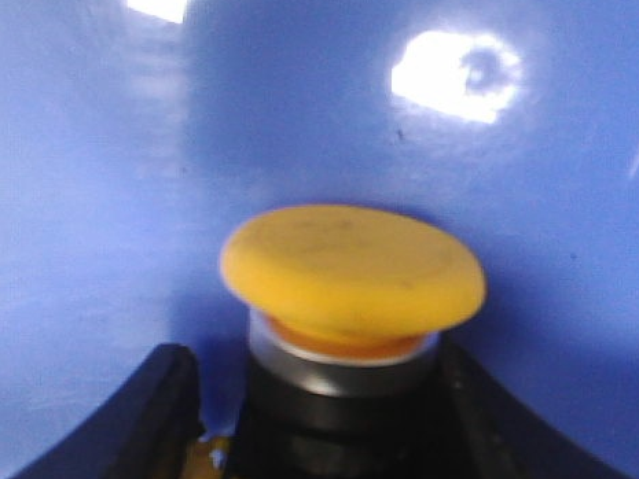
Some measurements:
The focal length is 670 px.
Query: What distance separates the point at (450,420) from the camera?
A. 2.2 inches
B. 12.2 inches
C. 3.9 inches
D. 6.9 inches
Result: C. 3.9 inches
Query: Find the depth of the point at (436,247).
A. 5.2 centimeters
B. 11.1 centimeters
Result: B. 11.1 centimeters
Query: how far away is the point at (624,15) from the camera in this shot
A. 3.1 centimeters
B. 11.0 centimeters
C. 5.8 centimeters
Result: B. 11.0 centimeters
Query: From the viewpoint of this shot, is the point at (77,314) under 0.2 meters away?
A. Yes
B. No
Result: A. Yes
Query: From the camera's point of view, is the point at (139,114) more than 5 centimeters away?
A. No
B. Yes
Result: B. Yes
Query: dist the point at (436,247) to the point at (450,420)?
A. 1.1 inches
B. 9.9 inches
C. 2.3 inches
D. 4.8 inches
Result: A. 1.1 inches
